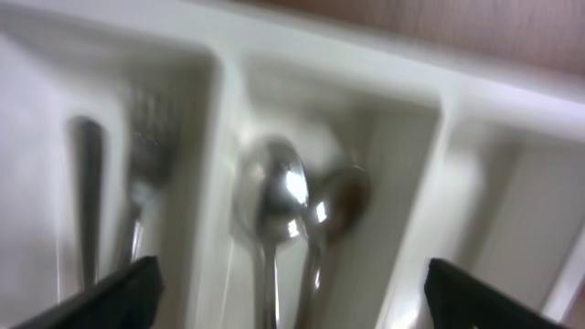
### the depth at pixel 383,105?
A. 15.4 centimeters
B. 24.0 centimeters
A.

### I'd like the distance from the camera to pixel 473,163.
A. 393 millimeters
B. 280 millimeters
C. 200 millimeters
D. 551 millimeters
C.

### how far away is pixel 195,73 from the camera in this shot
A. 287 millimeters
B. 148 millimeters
B.

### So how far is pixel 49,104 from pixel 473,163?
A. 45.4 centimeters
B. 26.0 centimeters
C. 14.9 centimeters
B.

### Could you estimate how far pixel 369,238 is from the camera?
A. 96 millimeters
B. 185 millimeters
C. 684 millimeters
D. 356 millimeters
B.

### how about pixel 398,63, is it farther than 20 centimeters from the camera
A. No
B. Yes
A.

